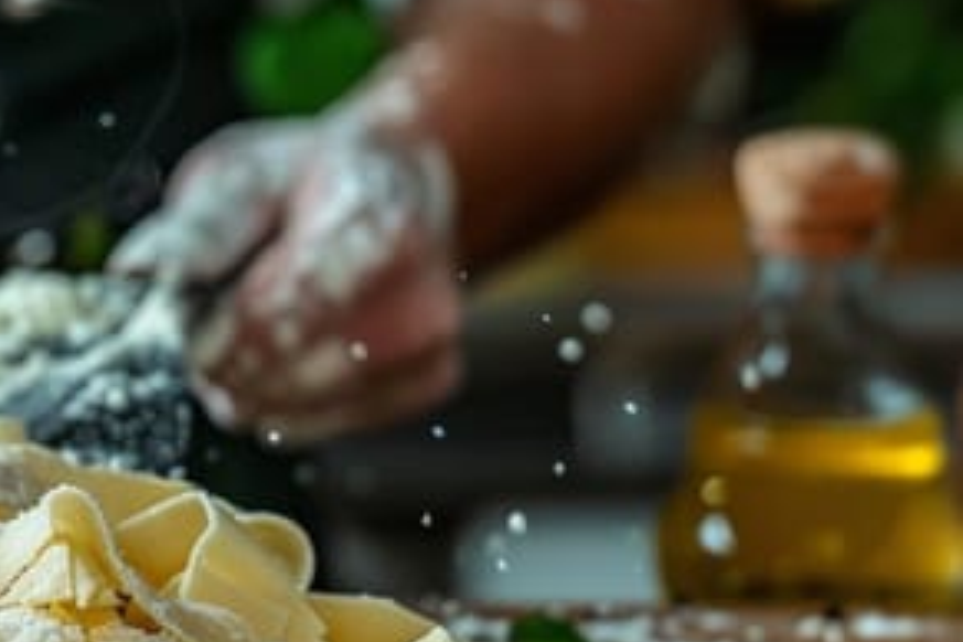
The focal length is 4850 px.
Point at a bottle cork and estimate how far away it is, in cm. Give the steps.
Location: (815, 190)
Edges: (739, 193), (895, 186)
Apparent span = √((895 - 739)² + (193 - 186)²) = 156 px
Actual span ≈ 3.7 cm
Depth = focal length × actual span / apparent span = 4850 × 3.7 / 156 = 115.0 cm
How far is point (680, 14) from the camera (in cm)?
137.5
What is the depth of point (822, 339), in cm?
118.2
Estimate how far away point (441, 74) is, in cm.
132.7
